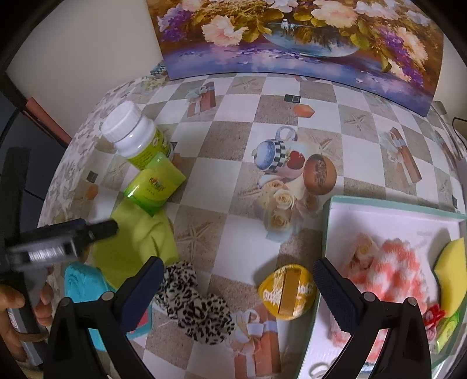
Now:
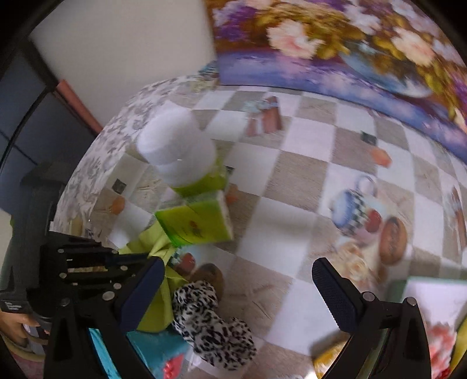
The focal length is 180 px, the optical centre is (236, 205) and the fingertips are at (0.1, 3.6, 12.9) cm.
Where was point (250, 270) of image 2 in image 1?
[192, 213]
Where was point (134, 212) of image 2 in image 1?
[105, 194]
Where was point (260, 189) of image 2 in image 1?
[197, 152]
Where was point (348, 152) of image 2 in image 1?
[270, 111]
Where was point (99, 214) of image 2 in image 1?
[78, 202]
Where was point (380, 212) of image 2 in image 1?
[301, 151]
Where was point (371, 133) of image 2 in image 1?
[296, 94]
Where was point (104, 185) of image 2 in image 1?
[80, 178]
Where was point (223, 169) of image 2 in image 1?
[169, 144]
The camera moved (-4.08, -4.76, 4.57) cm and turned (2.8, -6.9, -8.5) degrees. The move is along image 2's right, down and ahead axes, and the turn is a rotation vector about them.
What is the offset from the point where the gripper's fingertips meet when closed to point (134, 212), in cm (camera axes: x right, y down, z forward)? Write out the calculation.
Same point in image 1: (105, 194)
Lens distortion: too large to triangulate
Depth ≈ 22.4 cm
Right of the camera ≈ -14.5 cm
Down from the camera ≈ 1.1 cm
Offset = (right, down, depth) - fingertips = (-14.5, 1.1, 22.4) - (0.1, 3.6, 12.9) = (-14.6, -2.5, 9.5) cm
Is that point where the fingertips would close? no
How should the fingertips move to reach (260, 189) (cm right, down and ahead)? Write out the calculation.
Same point in image 1: (197, 152)
Lens distortion: too large to triangulate
Depth ≈ 19.2 cm
Right of the camera = (x - centre x) × depth / focal length = (260 - 236) × 19.2 / 180 = 2.6 cm
Down from the camera = (y - centre y) × depth / focal length = (189 - 205) × 19.2 / 180 = -1.7 cm
Offset = (right, down, depth) - fingertips = (2.6, -1.7, 19.2) - (0.1, 3.6, 12.9) = (2.5, -5.3, 6.3) cm
Is that point where the fingertips would close? no
